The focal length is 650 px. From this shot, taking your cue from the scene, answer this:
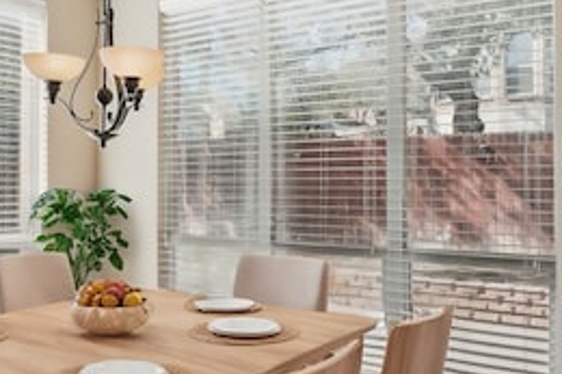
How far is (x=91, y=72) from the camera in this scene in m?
4.34

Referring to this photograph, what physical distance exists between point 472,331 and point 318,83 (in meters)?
1.48

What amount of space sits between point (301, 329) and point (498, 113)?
1.47m

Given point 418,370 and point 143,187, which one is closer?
point 418,370

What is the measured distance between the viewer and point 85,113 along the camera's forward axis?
4.36 metres

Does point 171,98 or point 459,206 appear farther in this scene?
point 171,98

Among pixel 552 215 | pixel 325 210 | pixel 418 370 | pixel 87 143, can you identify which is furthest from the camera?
pixel 87 143

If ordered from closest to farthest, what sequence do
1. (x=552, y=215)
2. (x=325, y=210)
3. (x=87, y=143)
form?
(x=552, y=215) → (x=325, y=210) → (x=87, y=143)

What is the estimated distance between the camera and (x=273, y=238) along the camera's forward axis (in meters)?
3.82

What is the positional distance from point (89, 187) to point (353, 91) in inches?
77.7

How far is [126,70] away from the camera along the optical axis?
226 cm

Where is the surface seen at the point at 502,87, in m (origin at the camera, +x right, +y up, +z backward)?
(0.98, 0.45, -3.14)

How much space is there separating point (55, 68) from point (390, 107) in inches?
69.1

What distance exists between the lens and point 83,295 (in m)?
2.15

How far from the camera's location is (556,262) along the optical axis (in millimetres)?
3032

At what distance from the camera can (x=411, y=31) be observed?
133 inches

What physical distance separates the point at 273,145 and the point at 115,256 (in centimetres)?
125

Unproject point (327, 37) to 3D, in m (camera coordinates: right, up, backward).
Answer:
(0.23, 0.81, -3.61)

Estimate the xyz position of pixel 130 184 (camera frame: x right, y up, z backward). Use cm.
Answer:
(-103, 2, -429)

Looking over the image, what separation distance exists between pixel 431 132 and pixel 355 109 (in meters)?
0.43

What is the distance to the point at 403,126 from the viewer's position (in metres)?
3.37

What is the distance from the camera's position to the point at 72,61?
233 cm

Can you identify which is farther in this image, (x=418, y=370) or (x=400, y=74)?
(x=400, y=74)
